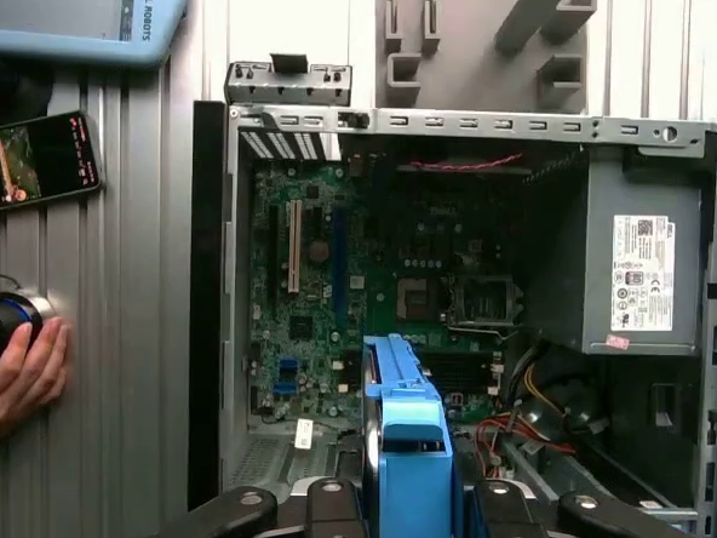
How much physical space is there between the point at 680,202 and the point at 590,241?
0.067 metres

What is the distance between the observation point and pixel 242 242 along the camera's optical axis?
1.389 feet

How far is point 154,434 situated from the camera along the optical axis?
0.476 m

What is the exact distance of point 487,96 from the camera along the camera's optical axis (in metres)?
0.469

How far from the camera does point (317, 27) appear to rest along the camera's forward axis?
0.474 meters

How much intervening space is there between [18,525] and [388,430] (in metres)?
0.526

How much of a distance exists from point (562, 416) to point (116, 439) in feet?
1.404

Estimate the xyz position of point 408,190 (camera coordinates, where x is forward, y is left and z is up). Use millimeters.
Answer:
(458, -48, 74)

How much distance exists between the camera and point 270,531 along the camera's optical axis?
103mm

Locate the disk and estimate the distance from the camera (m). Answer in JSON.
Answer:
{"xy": [411, 450], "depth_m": 0.138}

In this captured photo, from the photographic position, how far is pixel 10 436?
1.550ft

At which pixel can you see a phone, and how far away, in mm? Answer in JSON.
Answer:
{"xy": [41, 161], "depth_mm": 463}

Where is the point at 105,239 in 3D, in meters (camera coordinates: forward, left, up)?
(0.476, 0.249, 0.029)

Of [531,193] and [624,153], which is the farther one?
[531,193]

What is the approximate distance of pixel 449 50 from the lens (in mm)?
468

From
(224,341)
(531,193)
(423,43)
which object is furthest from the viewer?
(423,43)

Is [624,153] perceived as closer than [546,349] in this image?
Yes

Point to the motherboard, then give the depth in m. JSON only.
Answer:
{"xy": [342, 274], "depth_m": 0.456}

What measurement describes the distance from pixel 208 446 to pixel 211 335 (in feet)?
0.233

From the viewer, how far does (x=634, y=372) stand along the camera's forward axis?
1.401ft
